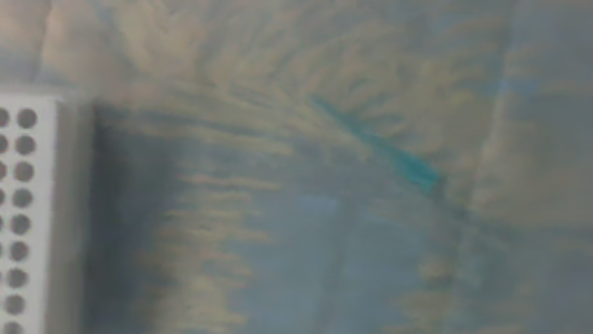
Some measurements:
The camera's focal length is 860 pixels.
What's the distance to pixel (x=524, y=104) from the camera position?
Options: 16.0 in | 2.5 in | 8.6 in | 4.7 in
16.0 in
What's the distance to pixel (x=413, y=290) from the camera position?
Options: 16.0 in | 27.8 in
16.0 in
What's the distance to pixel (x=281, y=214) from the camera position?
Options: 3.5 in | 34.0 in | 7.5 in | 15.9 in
15.9 in
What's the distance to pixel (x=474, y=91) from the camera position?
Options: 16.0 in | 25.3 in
16.0 in
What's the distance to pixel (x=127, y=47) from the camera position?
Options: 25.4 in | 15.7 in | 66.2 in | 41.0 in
15.7 in
